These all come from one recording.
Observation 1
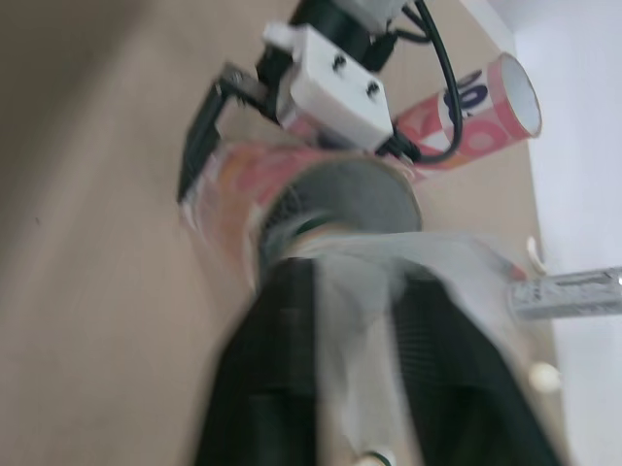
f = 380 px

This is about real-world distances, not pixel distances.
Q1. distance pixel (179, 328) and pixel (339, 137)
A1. Around 15.1 centimetres.

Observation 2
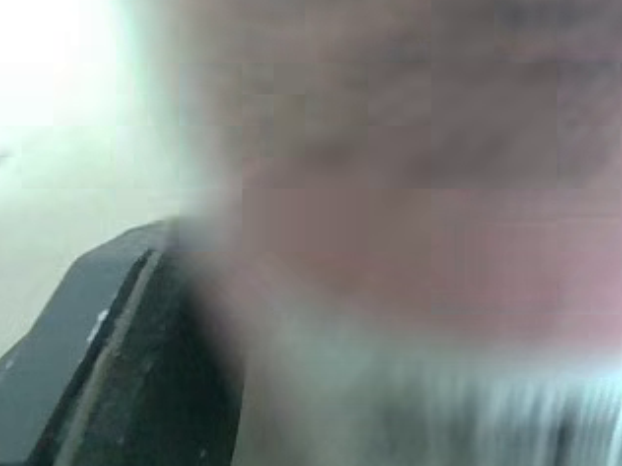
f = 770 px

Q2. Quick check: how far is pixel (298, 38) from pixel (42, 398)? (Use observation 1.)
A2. Around 20.3 centimetres.

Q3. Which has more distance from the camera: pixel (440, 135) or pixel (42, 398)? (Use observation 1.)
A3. Pixel (440, 135).

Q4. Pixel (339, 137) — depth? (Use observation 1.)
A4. Around 16.5 centimetres.

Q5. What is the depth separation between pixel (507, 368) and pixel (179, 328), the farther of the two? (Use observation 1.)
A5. Around 16.7 centimetres.

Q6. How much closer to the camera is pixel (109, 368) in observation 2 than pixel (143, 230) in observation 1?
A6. 16.0 centimetres.

